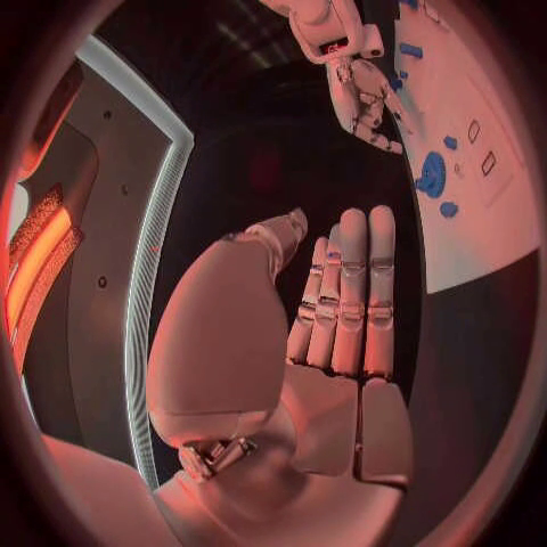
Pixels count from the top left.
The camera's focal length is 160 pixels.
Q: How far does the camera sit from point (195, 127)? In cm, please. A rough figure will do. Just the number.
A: 137
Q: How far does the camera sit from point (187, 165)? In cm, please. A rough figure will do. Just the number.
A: 128
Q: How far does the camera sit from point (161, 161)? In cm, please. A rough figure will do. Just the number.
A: 111
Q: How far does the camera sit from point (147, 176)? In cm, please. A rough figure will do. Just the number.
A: 101
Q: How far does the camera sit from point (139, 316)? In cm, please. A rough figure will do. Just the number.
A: 88
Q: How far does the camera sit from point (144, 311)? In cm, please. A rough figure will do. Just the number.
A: 92
